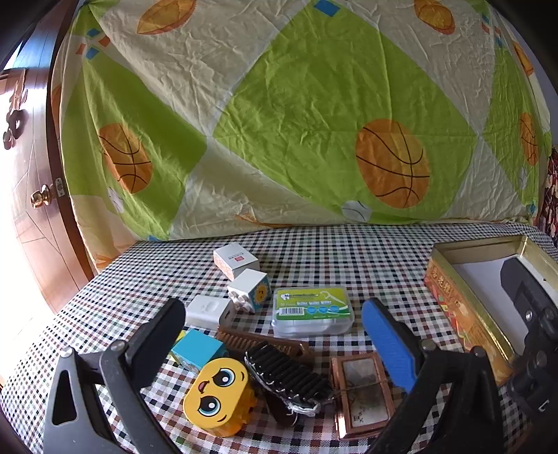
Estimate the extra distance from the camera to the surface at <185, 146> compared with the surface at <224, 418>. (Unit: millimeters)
242 mm
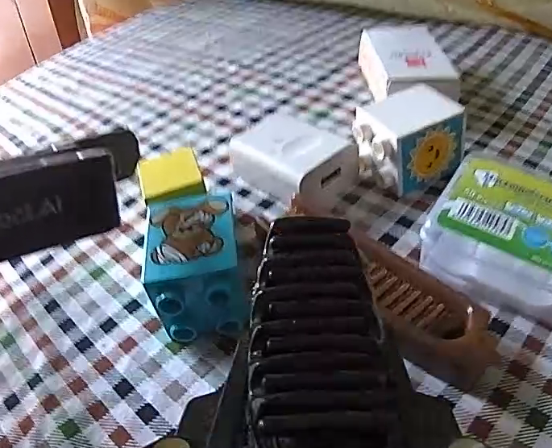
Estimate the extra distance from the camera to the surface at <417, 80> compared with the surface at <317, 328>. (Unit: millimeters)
140 mm
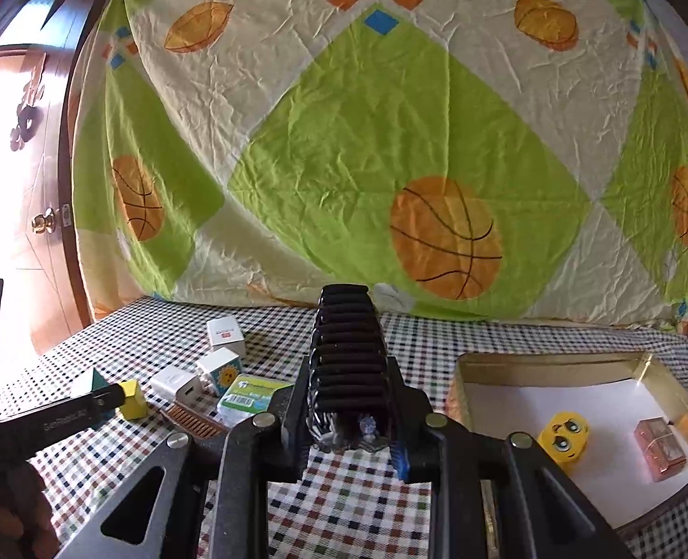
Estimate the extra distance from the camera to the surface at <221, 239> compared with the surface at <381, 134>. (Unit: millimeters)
99 mm
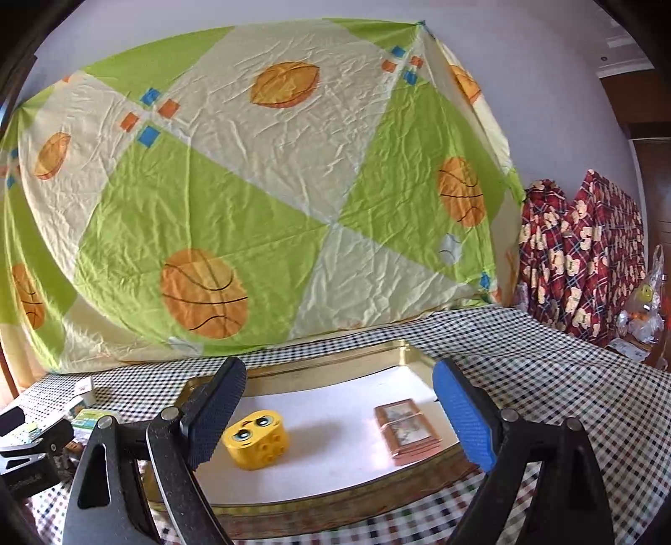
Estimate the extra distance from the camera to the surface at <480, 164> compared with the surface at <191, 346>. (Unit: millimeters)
94 mm
